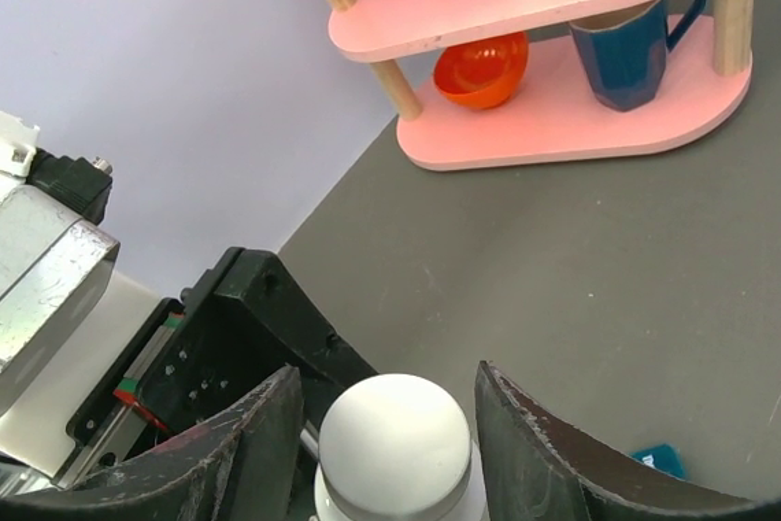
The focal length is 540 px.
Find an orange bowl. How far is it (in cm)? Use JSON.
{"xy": [477, 73], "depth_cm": 62.9}
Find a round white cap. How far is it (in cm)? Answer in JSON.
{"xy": [395, 446], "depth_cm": 13.6}
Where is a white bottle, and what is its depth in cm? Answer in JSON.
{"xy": [398, 480], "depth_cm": 13.2}
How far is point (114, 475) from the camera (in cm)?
7.6
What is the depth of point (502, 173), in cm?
62.7
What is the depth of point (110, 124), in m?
0.591
